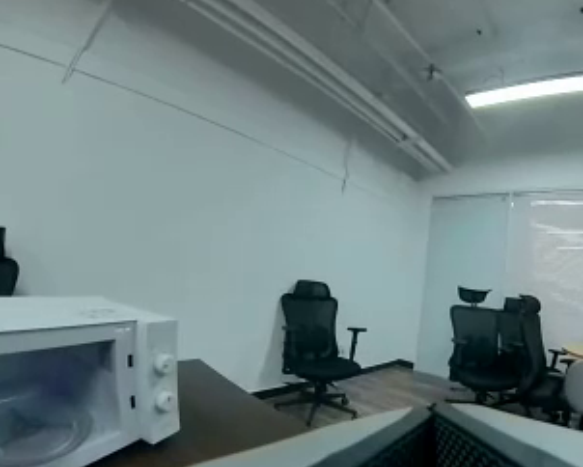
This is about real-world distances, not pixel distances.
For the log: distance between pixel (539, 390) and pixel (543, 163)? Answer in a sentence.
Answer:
I'd say 8.5 feet.
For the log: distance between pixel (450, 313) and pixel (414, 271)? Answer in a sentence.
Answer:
I'd say 4.6 feet.
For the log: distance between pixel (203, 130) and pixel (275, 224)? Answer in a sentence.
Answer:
I'd say 3.0 feet.
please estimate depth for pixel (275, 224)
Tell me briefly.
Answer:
Maybe 8.5 feet.
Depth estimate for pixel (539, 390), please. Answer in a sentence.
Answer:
That's 4.2 feet.
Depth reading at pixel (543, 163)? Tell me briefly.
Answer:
About 8.0 feet.
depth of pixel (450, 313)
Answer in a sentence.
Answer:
Pixel (450, 313) sits about 7.5 feet away.
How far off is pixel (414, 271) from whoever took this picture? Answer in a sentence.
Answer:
It's 12.0 feet away.
